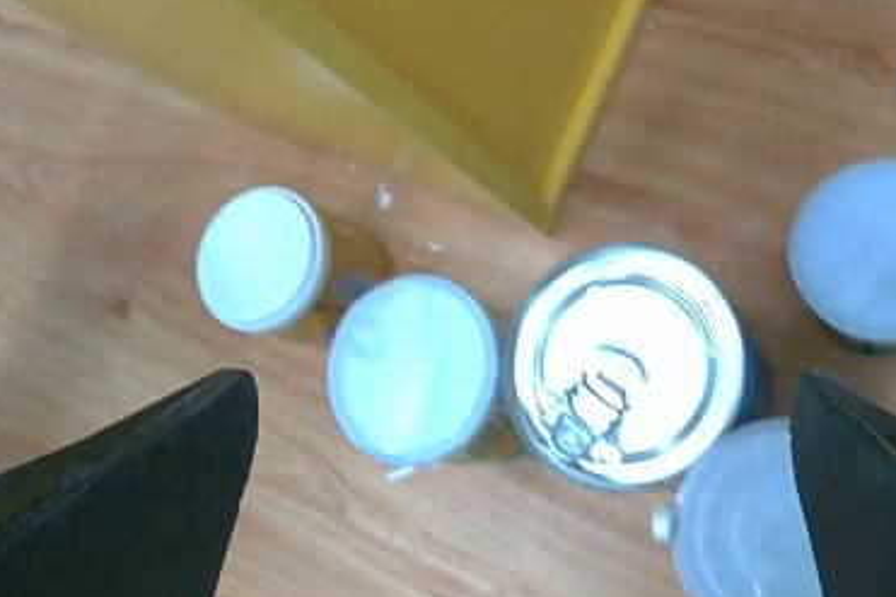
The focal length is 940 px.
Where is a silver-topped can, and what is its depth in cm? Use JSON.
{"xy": [631, 366], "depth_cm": 32.0}
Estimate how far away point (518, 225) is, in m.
0.467
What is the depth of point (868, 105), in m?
0.425
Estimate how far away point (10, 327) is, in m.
0.557
